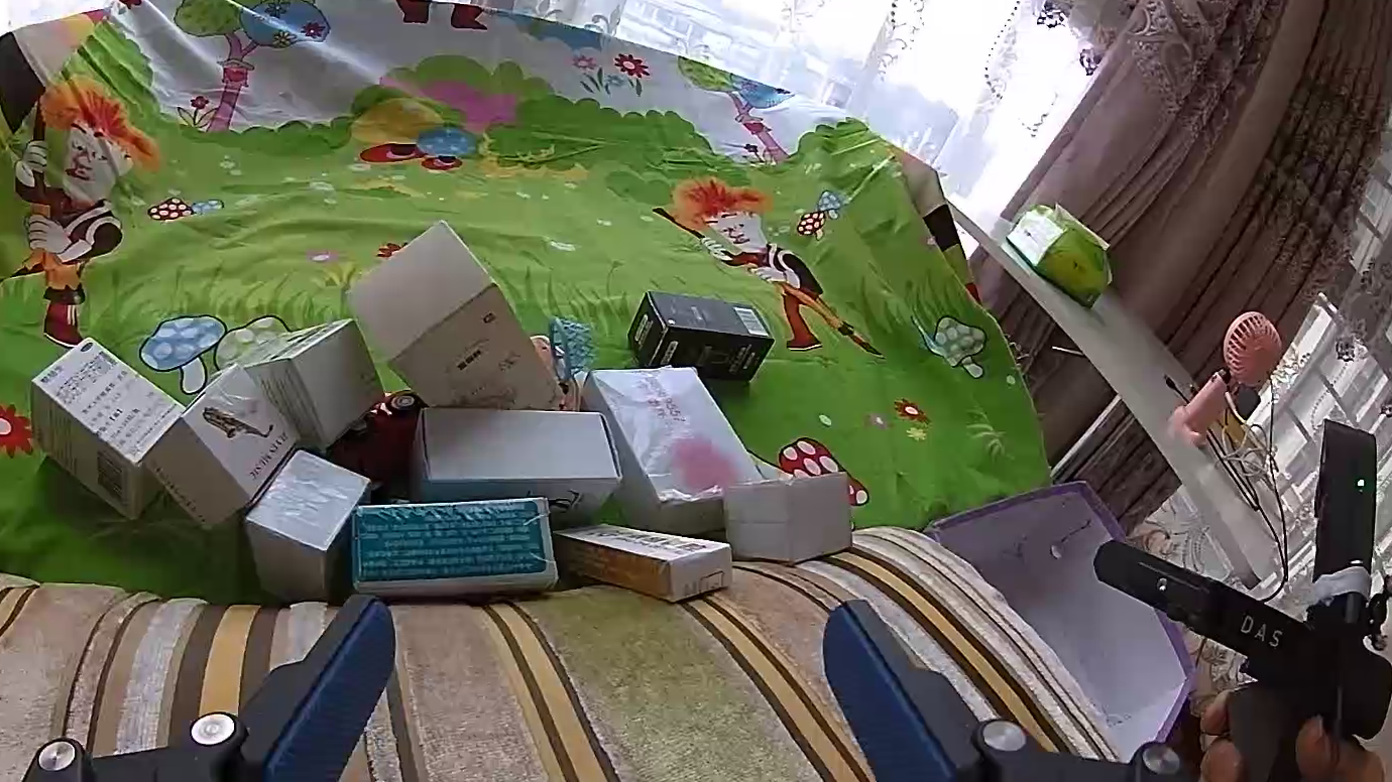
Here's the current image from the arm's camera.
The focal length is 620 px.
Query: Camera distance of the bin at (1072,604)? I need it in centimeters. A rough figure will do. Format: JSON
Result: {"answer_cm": 49}
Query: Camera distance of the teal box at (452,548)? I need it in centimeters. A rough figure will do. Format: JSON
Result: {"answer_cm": 20}
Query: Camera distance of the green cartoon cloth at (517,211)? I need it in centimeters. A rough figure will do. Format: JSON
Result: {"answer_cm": 50}
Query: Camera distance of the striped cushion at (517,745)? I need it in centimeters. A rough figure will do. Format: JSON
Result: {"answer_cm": 14}
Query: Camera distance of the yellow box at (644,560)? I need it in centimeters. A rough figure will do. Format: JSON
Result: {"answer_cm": 21}
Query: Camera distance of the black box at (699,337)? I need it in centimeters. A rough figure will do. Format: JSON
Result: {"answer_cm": 37}
